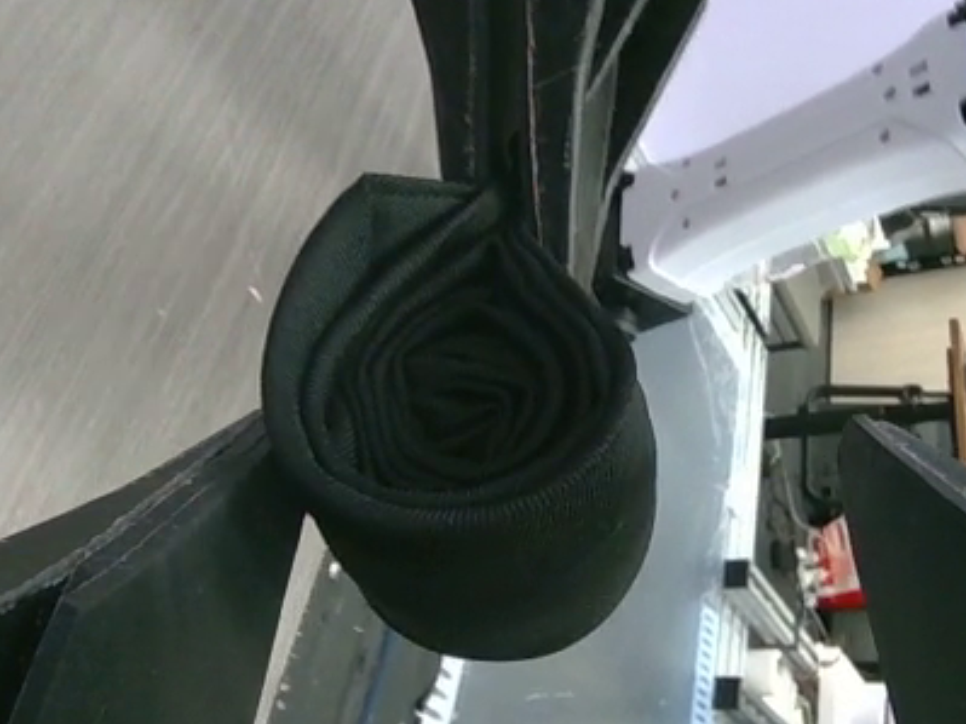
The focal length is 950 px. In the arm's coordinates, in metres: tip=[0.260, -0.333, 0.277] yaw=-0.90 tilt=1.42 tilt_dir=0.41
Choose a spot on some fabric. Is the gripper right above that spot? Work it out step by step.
Fabric: at (458, 417)
Going straight down, the gripper lands: left of the picture
Offset right in the picture ≈ -0.020 m (measured in the arm's xy plane; from this camera angle, the point appears right of the landing spot)
Offset up in the picture ≈ -0.003 m
Picture right, in the arm's axes = (cos(yaw), sin(yaw)) = (cos(-0.90), sin(-0.90)) = (0.622, -0.783)
Picture up, in the arm's axes = (-sin(yaw), cos(yaw)) = (0.783, 0.622)
Move = offset right · picture right + offset up · picture up = -0.020 · (0.622, -0.783) + (-0.003) · (0.783, 0.622) = (-0.015, 0.014) m
Goal = tip + move = (0.260, -0.333) + (-0.015, 0.014) = (0.245, -0.319) m
Distance to move = √((-0.015)² + 0.014²) = 0.021 m
Lined up (within 0.02 m)? 0.021 ≥ 0.02, so no
